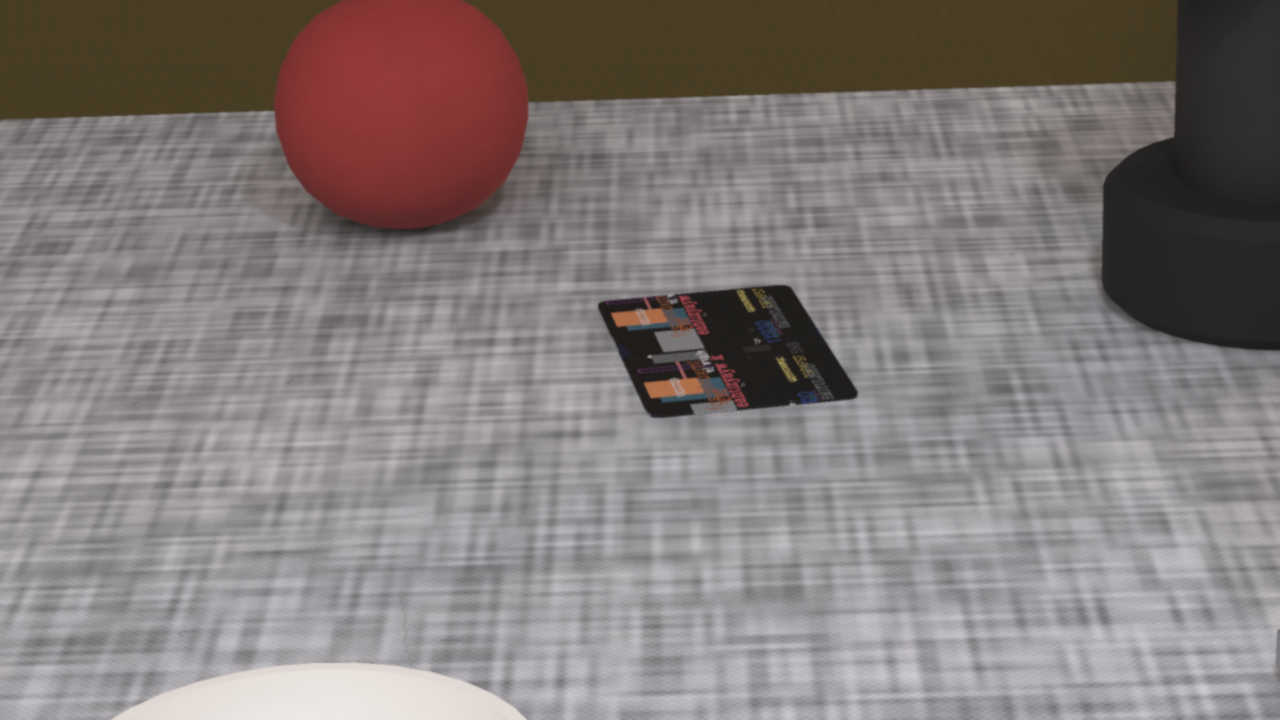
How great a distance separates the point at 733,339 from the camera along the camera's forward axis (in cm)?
83.9

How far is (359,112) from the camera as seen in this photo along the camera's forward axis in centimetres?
89.7

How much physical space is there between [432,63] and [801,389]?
165 mm

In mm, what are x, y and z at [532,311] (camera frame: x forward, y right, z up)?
(867, -29, 13)

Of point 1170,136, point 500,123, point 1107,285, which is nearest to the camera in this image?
point 1107,285

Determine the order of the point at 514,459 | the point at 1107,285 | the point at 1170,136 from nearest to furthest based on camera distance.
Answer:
1. the point at 514,459
2. the point at 1107,285
3. the point at 1170,136

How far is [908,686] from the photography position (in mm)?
651

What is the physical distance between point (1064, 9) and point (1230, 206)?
53.9cm

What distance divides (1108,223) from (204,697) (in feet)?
1.062

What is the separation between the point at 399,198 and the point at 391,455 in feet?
0.494

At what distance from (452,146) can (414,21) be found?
0.123 feet

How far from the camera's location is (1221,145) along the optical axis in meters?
0.821

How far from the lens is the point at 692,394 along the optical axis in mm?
803

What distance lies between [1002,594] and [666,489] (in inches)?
3.79

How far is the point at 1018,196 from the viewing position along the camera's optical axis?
944mm

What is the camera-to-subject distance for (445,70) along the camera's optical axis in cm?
90.0

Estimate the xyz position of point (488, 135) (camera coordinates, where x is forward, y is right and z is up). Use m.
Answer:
(0.909, -0.043, 0.064)

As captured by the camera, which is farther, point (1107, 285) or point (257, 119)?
point (257, 119)

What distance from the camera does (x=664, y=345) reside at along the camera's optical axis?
83.6cm

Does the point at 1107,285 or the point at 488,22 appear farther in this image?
the point at 488,22

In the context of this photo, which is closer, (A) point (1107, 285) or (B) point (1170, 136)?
(A) point (1107, 285)

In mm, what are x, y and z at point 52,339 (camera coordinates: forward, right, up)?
(860, -159, 6)

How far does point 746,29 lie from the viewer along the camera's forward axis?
1.351 meters
